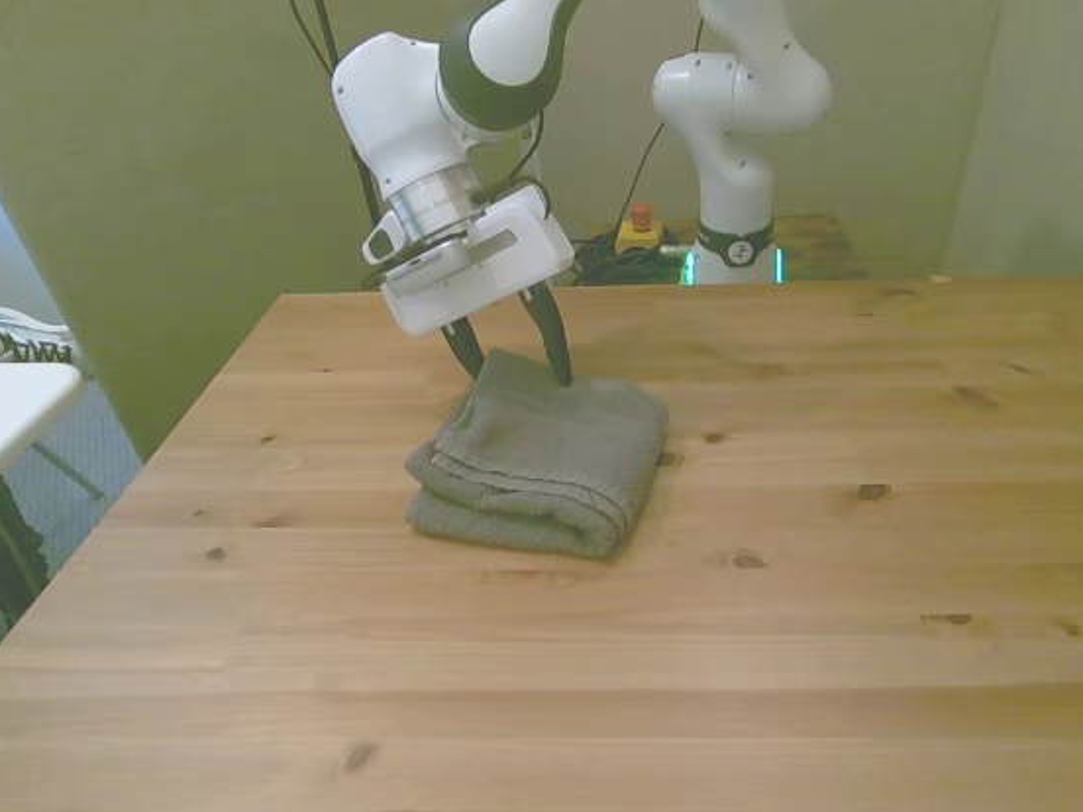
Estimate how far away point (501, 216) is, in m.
0.680
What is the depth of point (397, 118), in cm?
66.4
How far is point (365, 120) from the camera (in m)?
0.665
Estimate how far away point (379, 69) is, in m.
0.661
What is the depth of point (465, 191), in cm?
69.2
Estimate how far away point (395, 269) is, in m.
0.735
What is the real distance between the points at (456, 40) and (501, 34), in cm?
3.6
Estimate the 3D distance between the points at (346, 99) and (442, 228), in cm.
13.5
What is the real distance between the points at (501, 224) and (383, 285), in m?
0.148
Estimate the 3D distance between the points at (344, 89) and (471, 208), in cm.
14.5
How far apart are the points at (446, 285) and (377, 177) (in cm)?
11.4
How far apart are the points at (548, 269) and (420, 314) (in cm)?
15.2
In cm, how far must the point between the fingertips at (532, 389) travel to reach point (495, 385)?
4.3
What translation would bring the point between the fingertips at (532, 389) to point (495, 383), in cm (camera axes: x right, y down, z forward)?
-3.9, -0.5, 1.8
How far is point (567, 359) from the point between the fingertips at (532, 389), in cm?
5.2
